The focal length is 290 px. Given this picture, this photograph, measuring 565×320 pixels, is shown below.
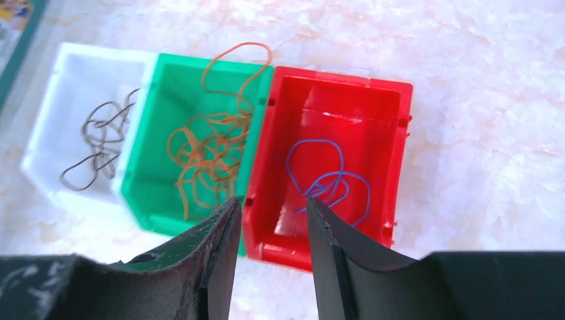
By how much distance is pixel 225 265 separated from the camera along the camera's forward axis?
0.10m

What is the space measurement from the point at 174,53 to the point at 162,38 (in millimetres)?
30

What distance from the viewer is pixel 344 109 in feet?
0.99

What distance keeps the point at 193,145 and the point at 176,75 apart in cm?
7.4

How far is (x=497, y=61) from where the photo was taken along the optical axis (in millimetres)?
303

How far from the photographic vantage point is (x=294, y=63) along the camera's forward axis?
1.126 ft

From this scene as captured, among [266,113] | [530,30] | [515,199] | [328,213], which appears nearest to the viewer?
[328,213]

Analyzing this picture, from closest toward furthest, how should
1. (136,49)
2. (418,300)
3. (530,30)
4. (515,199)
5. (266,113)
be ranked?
(418,300)
(266,113)
(515,199)
(530,30)
(136,49)

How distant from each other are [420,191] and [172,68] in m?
0.28

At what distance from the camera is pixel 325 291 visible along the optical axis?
0.09m

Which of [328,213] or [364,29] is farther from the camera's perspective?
[364,29]

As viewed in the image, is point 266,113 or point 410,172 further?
point 410,172

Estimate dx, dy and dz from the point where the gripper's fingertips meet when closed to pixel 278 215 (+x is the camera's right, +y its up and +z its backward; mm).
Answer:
(-1, -37, -165)

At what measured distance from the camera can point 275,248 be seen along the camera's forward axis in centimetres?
26.6

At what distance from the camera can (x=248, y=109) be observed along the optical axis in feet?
1.06

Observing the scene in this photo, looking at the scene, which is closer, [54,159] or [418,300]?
[418,300]

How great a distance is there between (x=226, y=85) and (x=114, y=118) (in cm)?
18.1

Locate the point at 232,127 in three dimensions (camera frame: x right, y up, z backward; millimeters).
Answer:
(-58, 41, -337)

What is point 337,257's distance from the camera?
7.6 cm

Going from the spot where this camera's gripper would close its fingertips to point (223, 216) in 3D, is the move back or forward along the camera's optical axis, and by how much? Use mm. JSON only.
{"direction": "back", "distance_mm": 38}

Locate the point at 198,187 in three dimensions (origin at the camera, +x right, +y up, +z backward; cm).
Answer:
(-9.7, -3.0, -33.4)

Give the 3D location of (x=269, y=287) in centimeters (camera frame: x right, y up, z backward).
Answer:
(-1.4, -13.3, -30.7)

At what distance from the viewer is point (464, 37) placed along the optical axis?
313 millimetres

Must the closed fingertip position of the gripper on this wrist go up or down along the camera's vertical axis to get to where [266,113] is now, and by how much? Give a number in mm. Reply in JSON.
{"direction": "up", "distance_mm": 64}

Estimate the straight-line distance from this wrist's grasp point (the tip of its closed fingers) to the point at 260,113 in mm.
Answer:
126

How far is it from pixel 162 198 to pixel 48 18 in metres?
0.34

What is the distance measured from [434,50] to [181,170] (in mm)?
318
